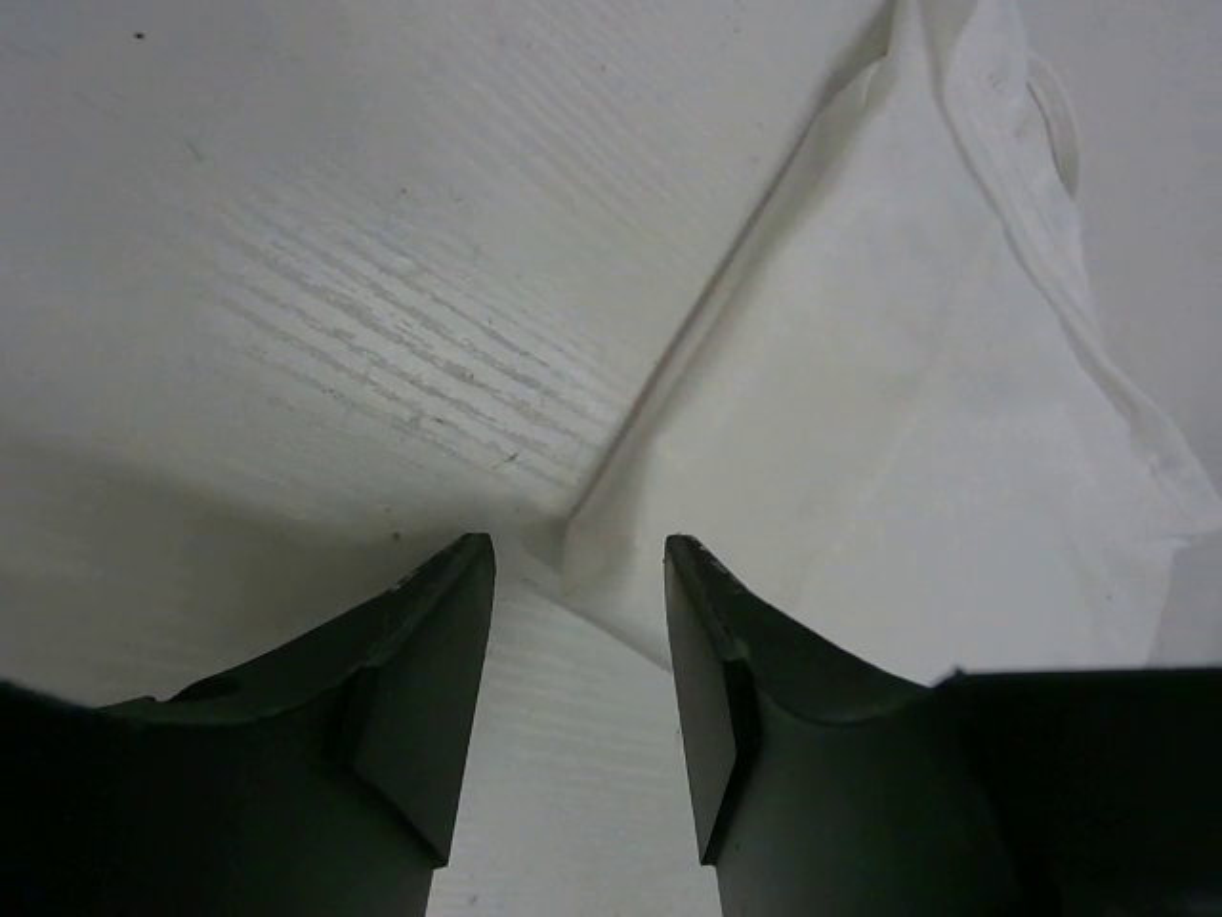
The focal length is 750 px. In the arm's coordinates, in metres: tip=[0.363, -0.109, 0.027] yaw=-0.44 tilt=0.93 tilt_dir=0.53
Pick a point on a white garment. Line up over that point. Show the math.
White garment: pixel (898, 440)
Spot straight below the gripper: (533, 537)
Error right in the image ≈ 0.133 m
Error up in the image ≈ 0.011 m
Image right, in the arm's axes = (cos(yaw), sin(yaw)) = (cos(-0.44), sin(-0.44)) = (0.905, -0.426)
Image up, in the arm's axes = (-sin(yaw), cos(yaw)) = (0.426, 0.905)
Move = error right × image right + error up × image up = 0.133 × (0.905, -0.426) + 0.011 × (0.426, 0.905) = (0.125, -0.047) m
New position = tip + move = (0.363, -0.109) + (0.125, -0.047) = (0.488, -0.156) m
Length of the move = √(0.125² + (-0.047)²) = 0.134 m
Lined up already (within 0.02 m)? 0.134 ≥ 0.02, so no
